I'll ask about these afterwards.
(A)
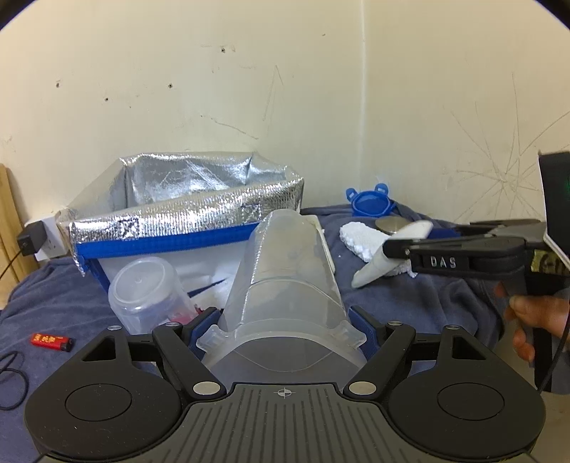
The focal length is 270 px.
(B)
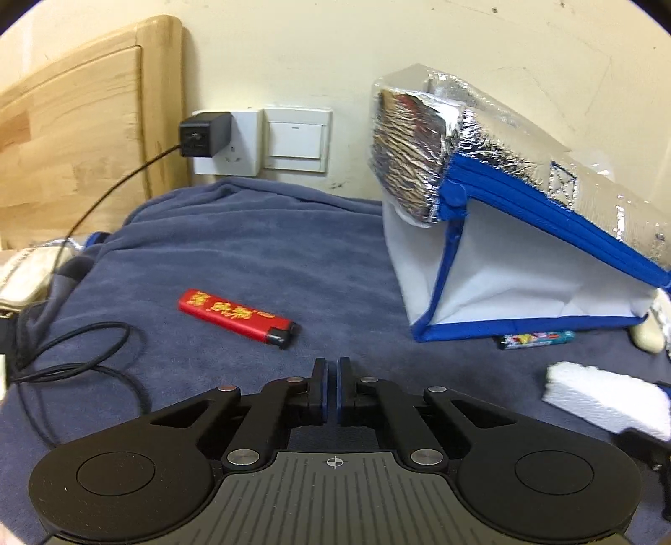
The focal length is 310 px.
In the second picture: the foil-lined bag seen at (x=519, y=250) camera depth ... 6.2 inches
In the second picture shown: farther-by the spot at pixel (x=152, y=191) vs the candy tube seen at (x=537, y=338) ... 6.3 inches
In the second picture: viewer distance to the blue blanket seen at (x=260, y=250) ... 9.7 inches
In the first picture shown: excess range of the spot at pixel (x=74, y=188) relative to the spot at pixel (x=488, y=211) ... 2.2 inches
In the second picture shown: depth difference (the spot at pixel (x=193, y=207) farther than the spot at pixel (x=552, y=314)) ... 3.7 inches
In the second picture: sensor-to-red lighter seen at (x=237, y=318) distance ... 7.0 inches
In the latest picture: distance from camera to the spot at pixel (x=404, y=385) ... 6.5 inches
